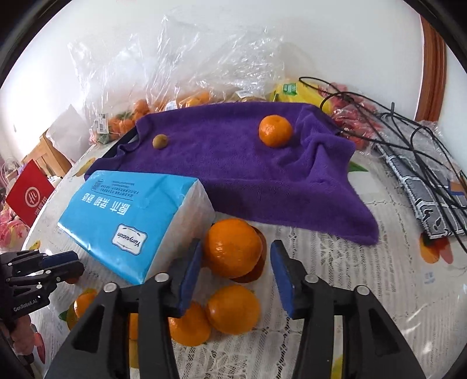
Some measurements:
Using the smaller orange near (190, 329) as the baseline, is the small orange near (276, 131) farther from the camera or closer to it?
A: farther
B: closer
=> A: farther
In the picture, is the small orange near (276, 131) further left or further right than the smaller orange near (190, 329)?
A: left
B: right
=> B: right
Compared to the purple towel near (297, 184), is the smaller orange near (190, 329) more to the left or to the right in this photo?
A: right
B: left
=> B: left
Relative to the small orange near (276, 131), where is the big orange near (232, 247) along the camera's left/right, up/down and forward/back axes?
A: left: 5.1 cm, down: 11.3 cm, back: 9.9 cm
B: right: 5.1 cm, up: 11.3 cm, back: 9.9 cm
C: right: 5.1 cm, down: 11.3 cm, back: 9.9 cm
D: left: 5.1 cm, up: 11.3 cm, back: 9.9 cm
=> A: left: 5.1 cm, down: 11.3 cm, back: 9.9 cm
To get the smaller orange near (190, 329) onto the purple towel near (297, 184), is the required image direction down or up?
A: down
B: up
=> B: up
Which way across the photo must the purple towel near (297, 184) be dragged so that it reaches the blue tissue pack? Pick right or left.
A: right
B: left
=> B: left
